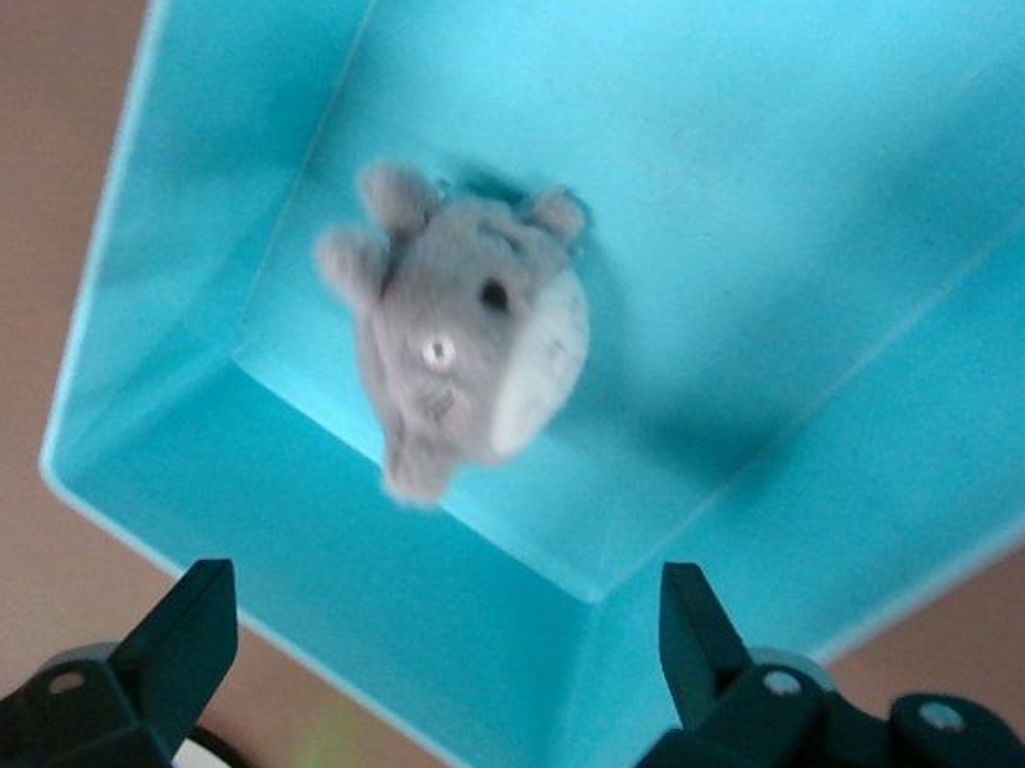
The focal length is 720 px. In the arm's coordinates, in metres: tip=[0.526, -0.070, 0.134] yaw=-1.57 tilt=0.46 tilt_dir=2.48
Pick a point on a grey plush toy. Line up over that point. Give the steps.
Grey plush toy: at (460, 344)
Spot straight below the gripper: (529, 426)
Offset right in the image: about -0.021 m
Offset up in the image: about 0.028 m
Image right, in the arm's axes = (cos(yaw), sin(yaw)) = (cos(-1.57), sin(-1.57)) = (0.001, -1.000)
Image up, in the arm's axes = (-sin(yaw), cos(yaw)) = (1.000, 0.001)
Move = offset right * image right + offset up * image up = -0.021 * (0.001, -1.000) + 0.028 * (1.000, 0.001) = (0.028, 0.021) m
Goal = tip + move = (0.526, -0.070) + (0.028, 0.021) = (0.554, -0.049) m
Length of the move = sqrt(0.028^2 + 0.021^2) = 0.035 m
Lined up before moving (within 0.02 m)? 0.035 >= 0.02, so no
